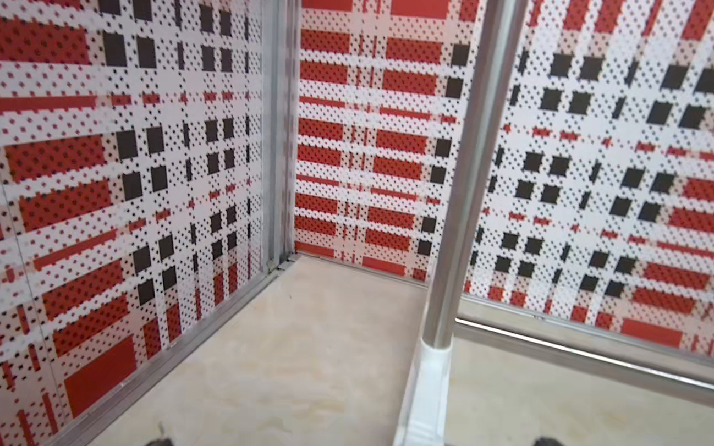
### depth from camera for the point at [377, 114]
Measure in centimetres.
50.4 cm

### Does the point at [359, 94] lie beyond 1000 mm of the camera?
no

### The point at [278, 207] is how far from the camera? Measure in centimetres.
55.0 cm

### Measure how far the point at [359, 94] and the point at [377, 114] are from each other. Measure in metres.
0.034 m

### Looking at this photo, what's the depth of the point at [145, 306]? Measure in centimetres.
37.1 cm

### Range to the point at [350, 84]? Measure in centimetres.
50.2 cm

